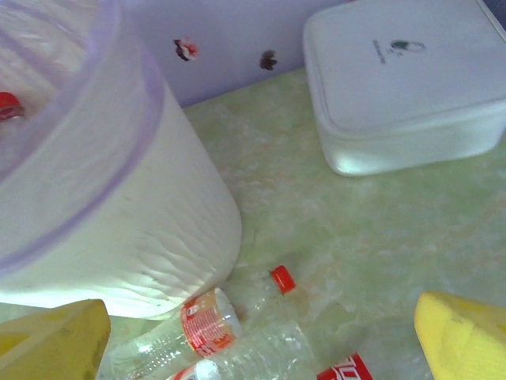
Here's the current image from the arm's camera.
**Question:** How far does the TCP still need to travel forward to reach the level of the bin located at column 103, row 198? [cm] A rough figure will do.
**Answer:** Approximately 10 cm

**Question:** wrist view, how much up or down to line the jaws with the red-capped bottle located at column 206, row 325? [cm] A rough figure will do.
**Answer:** 19 cm down

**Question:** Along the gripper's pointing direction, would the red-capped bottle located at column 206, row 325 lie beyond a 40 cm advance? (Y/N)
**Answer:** N

